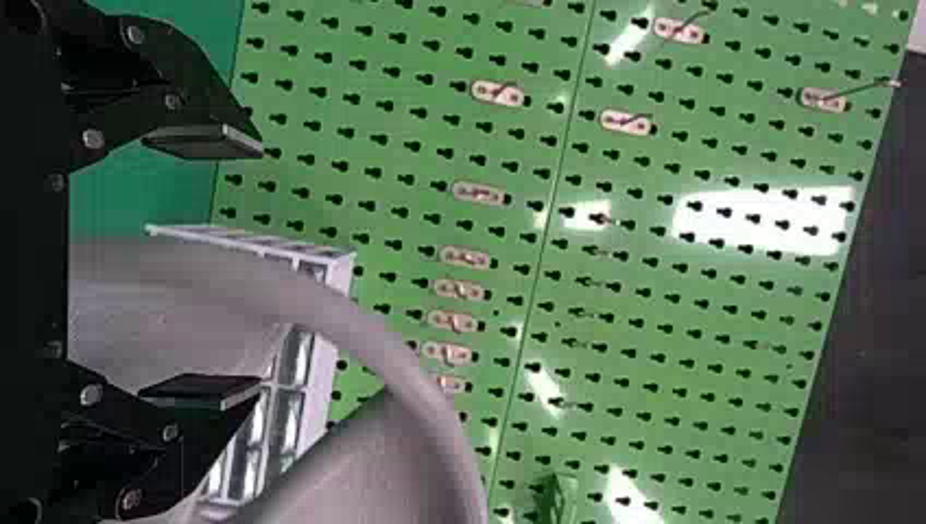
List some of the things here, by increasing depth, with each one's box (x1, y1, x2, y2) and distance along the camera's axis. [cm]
green pegboard: [72, 0, 242, 236]; 50.8 cm
metal pegboard hook: [653, 9, 714, 57]; 69.1 cm
green pegboard: [214, 0, 915, 524]; 71.3 cm

